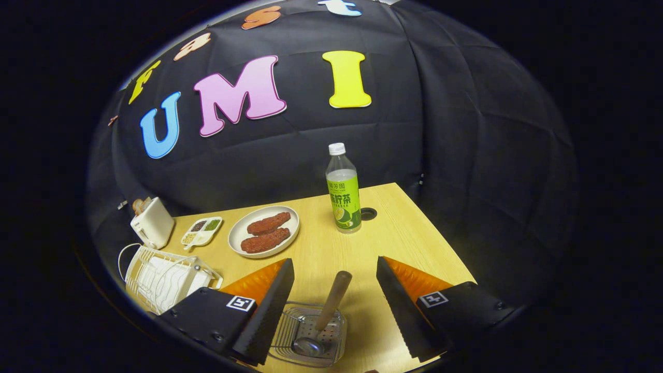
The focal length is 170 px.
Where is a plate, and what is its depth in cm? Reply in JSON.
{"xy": [239, 233], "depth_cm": 40.1}
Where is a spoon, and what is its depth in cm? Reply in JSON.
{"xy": [326, 316], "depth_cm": 12.5}
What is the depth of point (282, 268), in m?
0.119
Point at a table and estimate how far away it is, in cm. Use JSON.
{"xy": [415, 243], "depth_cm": 29.7}
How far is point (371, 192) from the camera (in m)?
0.514
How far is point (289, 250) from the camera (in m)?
0.342
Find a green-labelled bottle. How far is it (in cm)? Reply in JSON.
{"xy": [343, 189], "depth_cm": 31.5}
